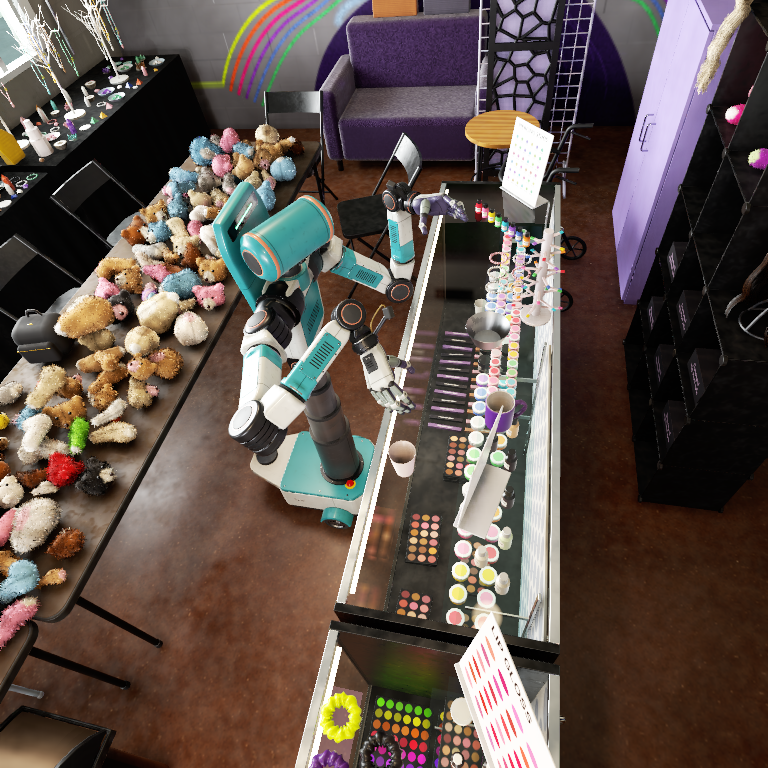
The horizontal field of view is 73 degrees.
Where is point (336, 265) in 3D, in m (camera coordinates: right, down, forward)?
(-0.151, -0.376, 1.655)

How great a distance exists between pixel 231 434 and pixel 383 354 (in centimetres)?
37.0

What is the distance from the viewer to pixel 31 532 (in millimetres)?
1637

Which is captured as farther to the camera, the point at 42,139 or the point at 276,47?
the point at 276,47

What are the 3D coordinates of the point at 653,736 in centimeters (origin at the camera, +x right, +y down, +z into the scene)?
(92.0, 120.3, 178.0)

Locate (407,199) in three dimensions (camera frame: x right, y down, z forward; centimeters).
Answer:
(6.8, -53.8, 152.0)

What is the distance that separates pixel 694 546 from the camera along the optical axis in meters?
2.159

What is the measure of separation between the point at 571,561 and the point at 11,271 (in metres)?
3.097

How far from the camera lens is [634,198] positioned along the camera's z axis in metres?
2.954

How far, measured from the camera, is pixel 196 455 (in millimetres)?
2711

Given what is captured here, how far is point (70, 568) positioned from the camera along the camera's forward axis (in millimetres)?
1628

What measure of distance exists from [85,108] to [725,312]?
14.276 ft

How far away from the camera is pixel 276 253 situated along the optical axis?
1.267 meters

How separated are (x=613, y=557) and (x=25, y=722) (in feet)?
6.822

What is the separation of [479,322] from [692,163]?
46.67 inches

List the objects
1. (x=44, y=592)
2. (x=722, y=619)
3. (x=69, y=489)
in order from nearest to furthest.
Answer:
(x=44, y=592), (x=69, y=489), (x=722, y=619)

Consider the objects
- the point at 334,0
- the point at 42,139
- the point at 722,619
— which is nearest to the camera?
the point at 722,619

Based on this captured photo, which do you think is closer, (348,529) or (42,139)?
(348,529)

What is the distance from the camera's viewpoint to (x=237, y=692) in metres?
1.999

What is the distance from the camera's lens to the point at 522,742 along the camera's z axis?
834 mm

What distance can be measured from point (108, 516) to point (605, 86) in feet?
14.987

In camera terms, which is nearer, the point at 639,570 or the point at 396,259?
the point at 396,259

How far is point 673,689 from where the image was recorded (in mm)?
1858
